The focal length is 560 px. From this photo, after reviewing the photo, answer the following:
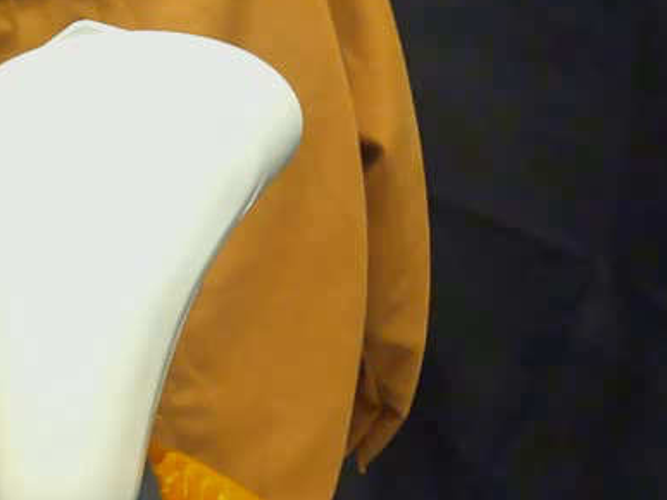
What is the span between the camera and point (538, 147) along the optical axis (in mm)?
713

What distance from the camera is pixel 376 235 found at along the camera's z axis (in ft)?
1.151

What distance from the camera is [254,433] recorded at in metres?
0.328

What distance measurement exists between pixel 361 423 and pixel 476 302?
1.265ft

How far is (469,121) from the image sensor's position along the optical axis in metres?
0.770

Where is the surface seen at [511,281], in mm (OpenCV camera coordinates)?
(259, 53, 775)

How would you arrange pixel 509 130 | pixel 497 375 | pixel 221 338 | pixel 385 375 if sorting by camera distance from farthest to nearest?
pixel 497 375 → pixel 509 130 → pixel 385 375 → pixel 221 338

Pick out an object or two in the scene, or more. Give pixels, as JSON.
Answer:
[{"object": "garment steamer", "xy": [95, 256]}]

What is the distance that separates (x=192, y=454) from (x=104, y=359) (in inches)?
9.16

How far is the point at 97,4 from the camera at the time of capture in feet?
0.736

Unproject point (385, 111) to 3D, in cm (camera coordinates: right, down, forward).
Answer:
(3.4, -8.6, 31.3)

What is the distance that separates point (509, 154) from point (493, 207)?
0.084 meters

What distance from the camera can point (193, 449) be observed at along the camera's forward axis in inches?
12.26

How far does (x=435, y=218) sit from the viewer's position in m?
0.835

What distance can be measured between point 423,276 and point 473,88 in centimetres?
46.7

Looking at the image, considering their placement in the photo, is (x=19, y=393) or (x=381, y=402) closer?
(x=19, y=393)

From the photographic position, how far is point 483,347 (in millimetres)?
813

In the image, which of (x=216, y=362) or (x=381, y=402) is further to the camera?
(x=381, y=402)
